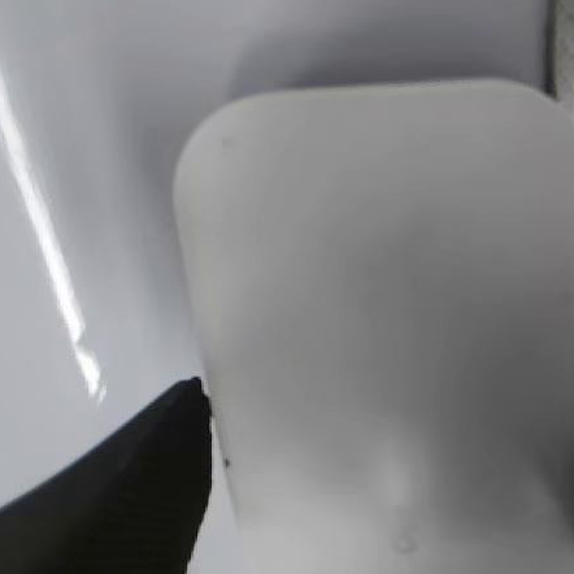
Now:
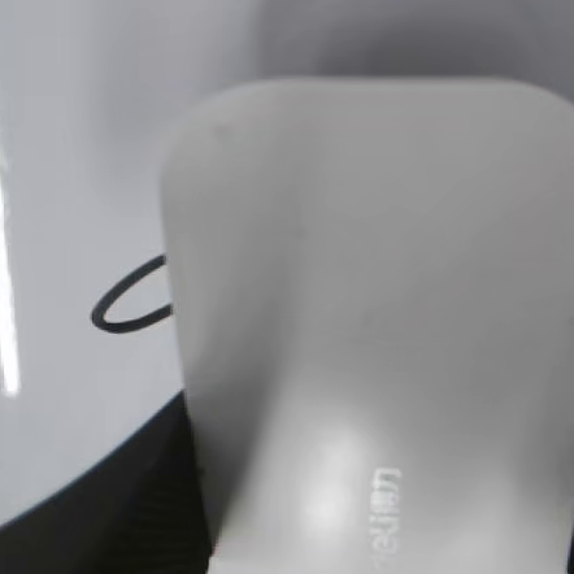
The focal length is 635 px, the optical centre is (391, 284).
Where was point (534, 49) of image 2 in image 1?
out of view
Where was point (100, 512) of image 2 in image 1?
on the gripper
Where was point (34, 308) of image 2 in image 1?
out of view
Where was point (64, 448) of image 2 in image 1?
out of view
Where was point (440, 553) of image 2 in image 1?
out of view
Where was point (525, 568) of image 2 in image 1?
out of view
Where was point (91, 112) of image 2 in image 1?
out of view
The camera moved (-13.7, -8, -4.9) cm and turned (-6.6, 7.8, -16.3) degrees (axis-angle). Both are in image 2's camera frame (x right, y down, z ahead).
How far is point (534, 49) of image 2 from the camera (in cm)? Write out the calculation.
Match in image 1: out of view, so can't triangulate
Depth by eye ≈ 12.7 cm
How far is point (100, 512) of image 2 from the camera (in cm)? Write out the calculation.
Match in image 1: it moves with the camera, so can't triangulate
Depth by eye ≈ 7.5 cm
